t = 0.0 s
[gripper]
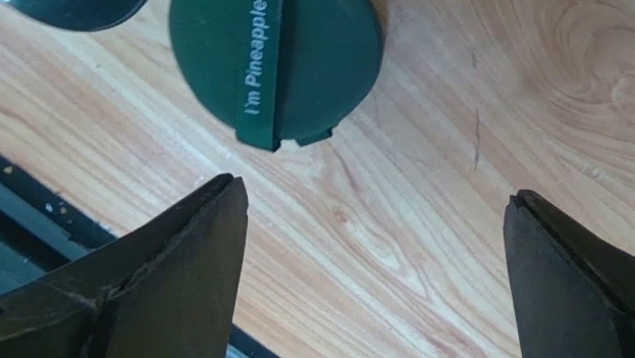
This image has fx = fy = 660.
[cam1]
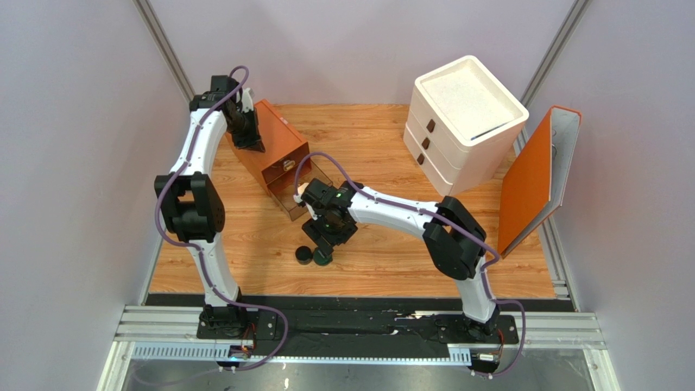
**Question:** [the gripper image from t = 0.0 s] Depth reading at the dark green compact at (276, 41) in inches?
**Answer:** 5.9 inches

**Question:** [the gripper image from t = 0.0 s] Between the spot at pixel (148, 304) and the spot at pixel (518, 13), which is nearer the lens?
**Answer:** the spot at pixel (148, 304)

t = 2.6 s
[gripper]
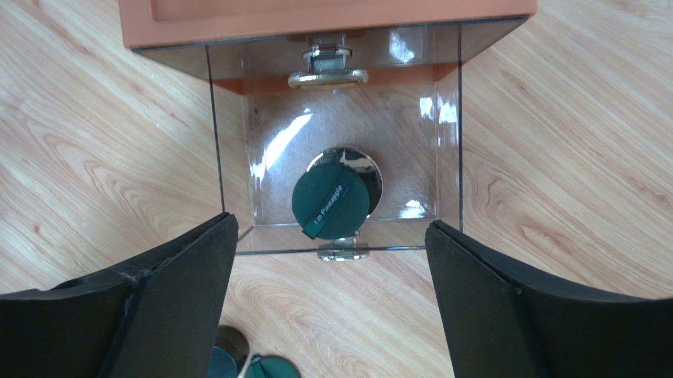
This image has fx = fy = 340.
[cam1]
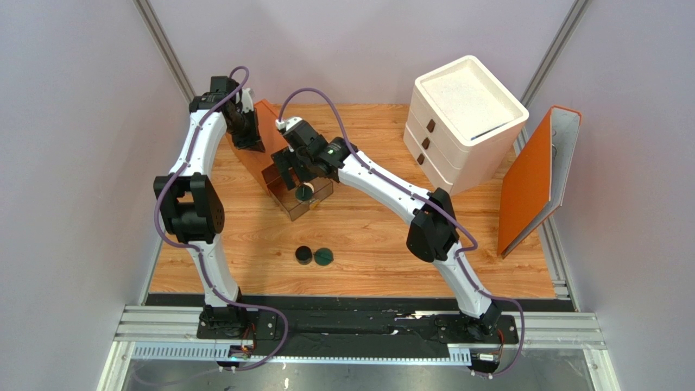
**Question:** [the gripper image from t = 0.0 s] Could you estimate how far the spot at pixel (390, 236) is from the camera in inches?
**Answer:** 8.2 inches

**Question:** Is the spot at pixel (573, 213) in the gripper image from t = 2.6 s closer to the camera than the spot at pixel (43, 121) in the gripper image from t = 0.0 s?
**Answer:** no

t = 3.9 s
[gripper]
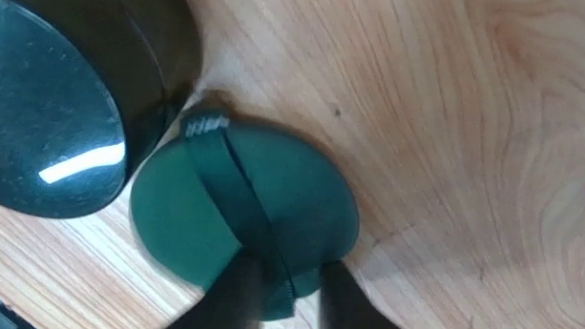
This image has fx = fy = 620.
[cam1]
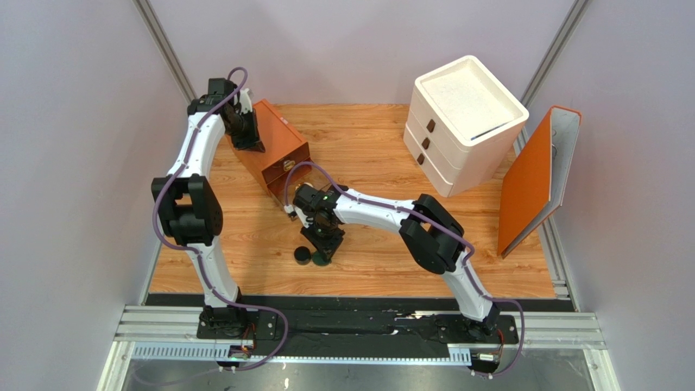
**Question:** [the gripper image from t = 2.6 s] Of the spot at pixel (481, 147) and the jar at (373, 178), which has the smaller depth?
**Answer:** the jar at (373, 178)

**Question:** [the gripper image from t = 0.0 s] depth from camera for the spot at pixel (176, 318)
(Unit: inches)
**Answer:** 4.1 inches

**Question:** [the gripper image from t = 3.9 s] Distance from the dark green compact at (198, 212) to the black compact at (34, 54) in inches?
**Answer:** 2.0 inches

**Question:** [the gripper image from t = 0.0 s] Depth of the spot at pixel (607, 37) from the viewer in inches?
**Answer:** 5.9 inches

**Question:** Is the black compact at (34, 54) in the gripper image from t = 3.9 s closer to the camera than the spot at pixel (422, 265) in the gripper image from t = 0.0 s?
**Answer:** yes

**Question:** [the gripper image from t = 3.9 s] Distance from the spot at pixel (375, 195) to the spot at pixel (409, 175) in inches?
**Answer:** 0.4 inches

